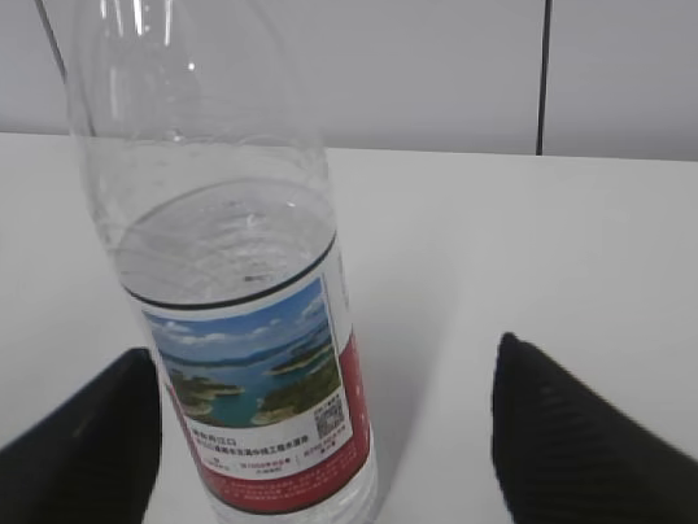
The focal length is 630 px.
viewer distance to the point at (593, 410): 3.5 in
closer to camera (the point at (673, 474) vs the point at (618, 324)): the point at (673, 474)
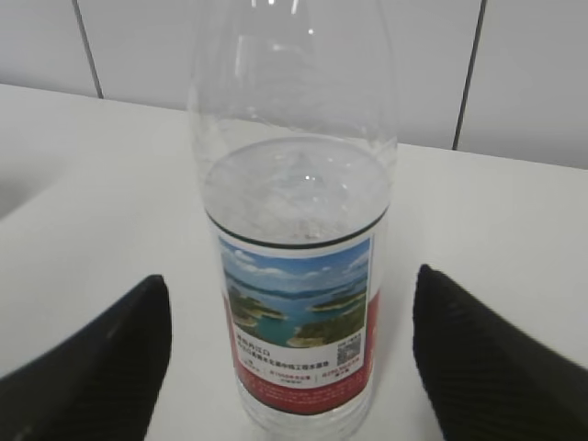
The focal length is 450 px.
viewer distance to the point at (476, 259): 10.6 in
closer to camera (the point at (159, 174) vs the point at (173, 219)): the point at (173, 219)
